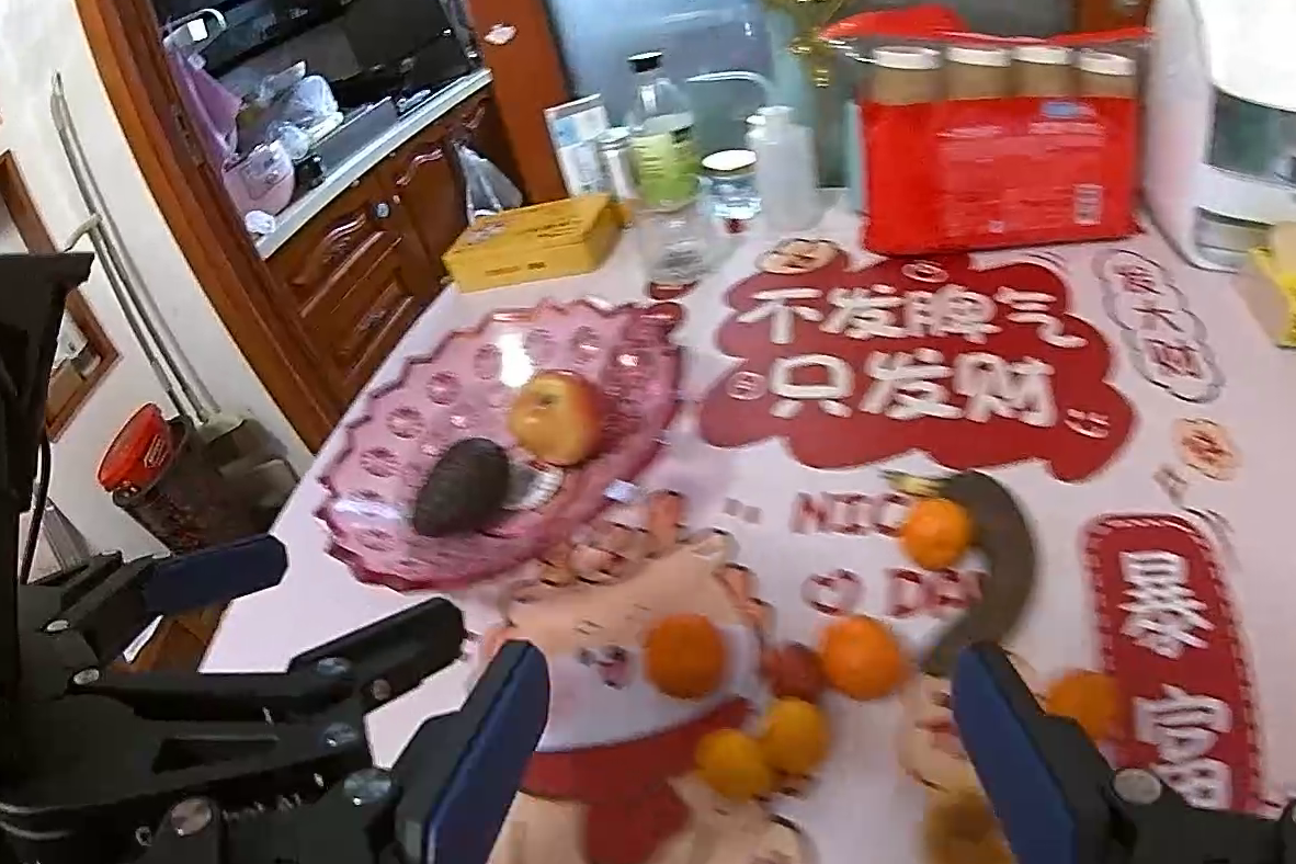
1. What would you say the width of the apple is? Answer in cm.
6.7 centimeters
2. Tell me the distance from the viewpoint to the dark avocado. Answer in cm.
41.2 centimeters
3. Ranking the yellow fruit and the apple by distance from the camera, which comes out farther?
the apple
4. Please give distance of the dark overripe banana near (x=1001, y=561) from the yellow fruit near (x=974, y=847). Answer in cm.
15.8 centimeters
